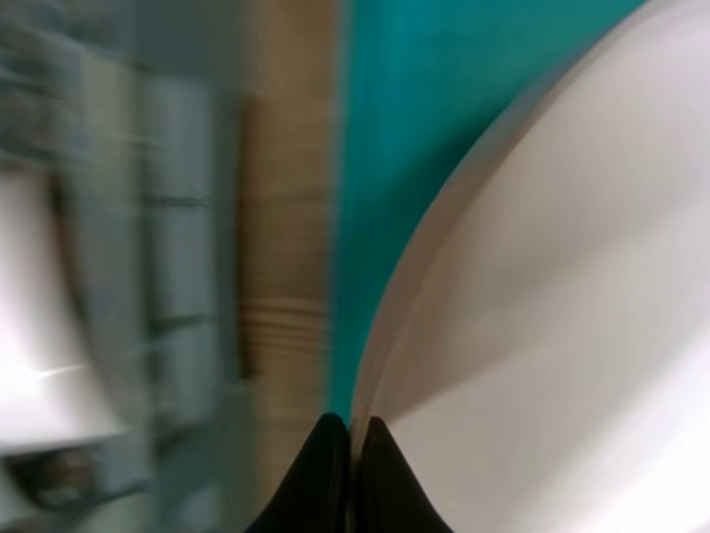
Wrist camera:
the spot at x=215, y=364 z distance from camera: 23.3 cm
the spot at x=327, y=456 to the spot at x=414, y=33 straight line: 20.3 cm
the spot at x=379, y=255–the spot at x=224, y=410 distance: 11.3 cm
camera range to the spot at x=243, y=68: 23.6 cm
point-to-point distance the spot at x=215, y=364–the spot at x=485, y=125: 17.2 cm
